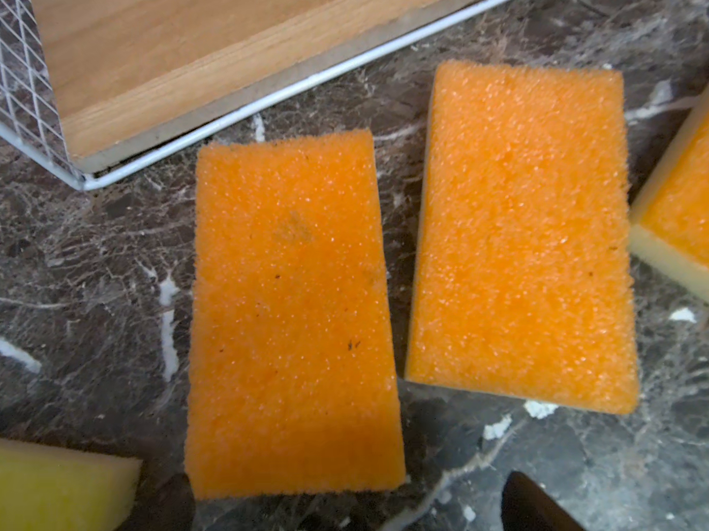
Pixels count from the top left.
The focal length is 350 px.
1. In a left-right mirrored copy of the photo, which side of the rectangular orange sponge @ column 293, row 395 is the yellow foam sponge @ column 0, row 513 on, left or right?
Right.
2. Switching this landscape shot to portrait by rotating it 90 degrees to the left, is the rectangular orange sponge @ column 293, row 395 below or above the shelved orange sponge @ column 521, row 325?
Below.
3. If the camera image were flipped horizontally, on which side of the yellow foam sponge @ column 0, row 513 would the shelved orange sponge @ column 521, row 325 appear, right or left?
Left.
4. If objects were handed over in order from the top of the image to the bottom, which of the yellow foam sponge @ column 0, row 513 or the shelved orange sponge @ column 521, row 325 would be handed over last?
The yellow foam sponge.
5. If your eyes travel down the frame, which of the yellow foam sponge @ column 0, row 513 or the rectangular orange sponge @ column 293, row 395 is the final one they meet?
The yellow foam sponge.
